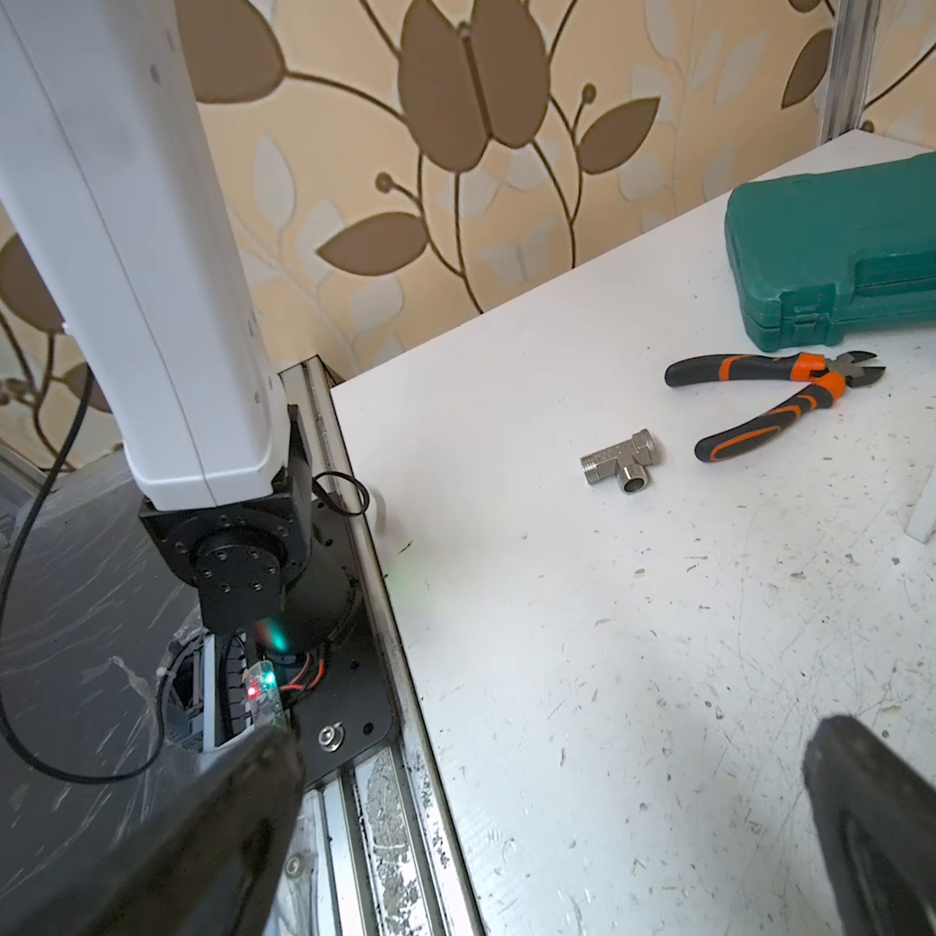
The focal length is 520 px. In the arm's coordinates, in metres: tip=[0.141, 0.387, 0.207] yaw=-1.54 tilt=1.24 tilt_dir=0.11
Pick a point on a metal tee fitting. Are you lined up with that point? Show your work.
Metal tee fitting: at (622, 459)
Spot straight below the gripper: (643, 902)
Error right in the image: about 0.016 m (measured in the arm's xy plane; from this camera angle, the point appears left of the landing spot)
Error up in the image: about 0.228 m
Image right, in the arm's axes = (cos(yaw), sin(yaw)) = (cos(-1.54), sin(-1.54)) = (0.031, -1.000)
Image up, in the arm's axes = (-sin(yaw), cos(yaw)) = (1.000, 0.031)
Move = error right * image right + error up * image up = 0.016 * (0.031, -1.000) + 0.228 * (1.000, 0.031) = (0.228, -0.009) m
Goal = tip + move = (0.141, 0.387) + (0.228, -0.009) = (0.369, 0.378) m
Distance to move = sqrt(0.228^2 + (-0.009)^2) = 0.228 m
Lined up (within 0.02 m)? 0.228 >= 0.02, so no
